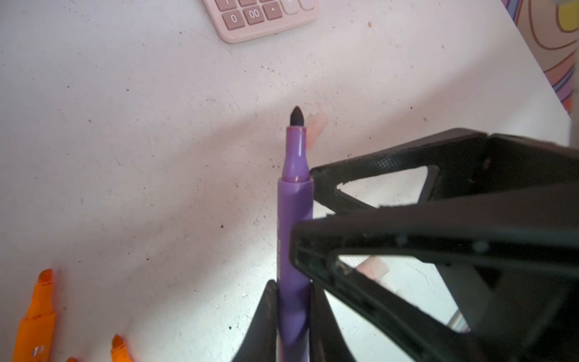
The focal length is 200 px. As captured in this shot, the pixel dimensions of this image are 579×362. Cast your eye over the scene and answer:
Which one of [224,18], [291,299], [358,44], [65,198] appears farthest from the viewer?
[358,44]

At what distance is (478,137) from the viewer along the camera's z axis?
0.087 m

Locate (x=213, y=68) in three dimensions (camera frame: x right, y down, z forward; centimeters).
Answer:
(-7.5, -9.7, 19.4)

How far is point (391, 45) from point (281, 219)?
293 mm

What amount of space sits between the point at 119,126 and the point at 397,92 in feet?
0.965

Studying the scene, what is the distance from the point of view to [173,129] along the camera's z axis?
0.575ft

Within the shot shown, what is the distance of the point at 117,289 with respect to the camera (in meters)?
0.147

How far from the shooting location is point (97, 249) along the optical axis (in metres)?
0.147

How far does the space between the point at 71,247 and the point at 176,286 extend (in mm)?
76

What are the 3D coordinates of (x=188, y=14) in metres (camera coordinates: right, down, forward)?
(-0.100, -0.147, 0.196)

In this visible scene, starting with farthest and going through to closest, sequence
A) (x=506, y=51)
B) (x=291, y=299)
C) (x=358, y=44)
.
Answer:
1. (x=506, y=51)
2. (x=358, y=44)
3. (x=291, y=299)

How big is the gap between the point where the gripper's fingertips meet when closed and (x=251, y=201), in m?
0.100

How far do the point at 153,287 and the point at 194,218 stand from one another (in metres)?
0.054

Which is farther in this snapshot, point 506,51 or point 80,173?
point 506,51

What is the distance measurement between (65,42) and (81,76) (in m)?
0.029

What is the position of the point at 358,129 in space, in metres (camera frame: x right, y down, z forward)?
(0.075, -0.051, 0.230)

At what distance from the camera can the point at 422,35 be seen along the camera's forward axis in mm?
289

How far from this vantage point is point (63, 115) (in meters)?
0.155

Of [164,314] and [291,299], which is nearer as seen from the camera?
[291,299]

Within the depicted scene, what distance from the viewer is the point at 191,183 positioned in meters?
0.172

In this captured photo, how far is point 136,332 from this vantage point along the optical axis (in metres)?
0.146

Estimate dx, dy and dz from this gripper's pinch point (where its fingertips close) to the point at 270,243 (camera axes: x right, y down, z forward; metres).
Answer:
(-0.018, 0.004, 0.087)

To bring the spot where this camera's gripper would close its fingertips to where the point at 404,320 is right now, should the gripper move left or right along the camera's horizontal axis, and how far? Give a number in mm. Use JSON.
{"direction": "right", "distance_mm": 35}

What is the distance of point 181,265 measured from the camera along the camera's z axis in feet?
0.524

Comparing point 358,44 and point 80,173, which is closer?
point 80,173

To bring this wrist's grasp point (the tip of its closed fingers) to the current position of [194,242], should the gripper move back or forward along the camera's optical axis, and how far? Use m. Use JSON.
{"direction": "forward", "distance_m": 0.071}

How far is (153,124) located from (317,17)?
202 mm
